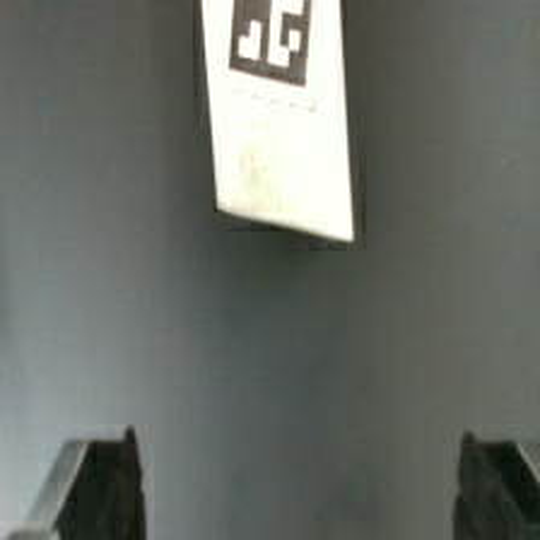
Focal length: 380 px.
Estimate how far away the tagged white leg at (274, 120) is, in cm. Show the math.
Physical size: about 3.3 cm
Opposite edges: (212, 124), (342, 116)
Size in pixels = sqrt((342 - 212)^2 + (124 - 116)^2) = 130 px
Depth = focal length * physical size / size in pixels = 380 * 3.3 / 130 = 9.6 cm
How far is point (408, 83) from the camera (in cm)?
13.1
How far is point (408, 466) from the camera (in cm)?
13.4
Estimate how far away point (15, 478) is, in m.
0.14
